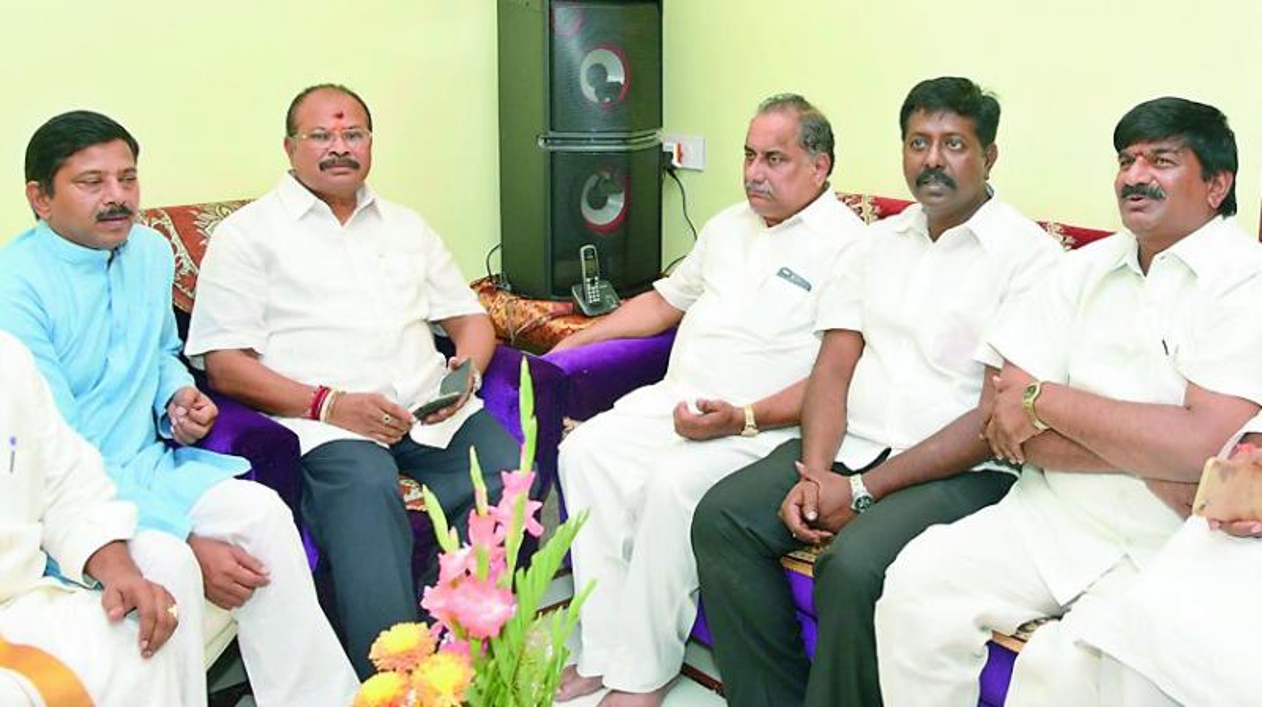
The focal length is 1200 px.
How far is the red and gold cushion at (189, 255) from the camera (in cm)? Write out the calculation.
Endpoints: (189, 204), (189, 313)
Physical span ≈ 25.3 cm
Apparent span = 313 - 204 = 109 px
Distance = focal length × physical span / apparent span = 1200 × 25.3 / 109 = 278.5 cm
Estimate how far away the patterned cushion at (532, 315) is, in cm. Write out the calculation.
Endpoints: (472, 284), (591, 323)
Physical span ≈ 35.5 cm
Apparent span = √((591 - 472)² + (323 - 284)²) = 125 px
Distance = focal length × physical span / apparent span = 1200 × 35.5 / 125 = 340.8 cm
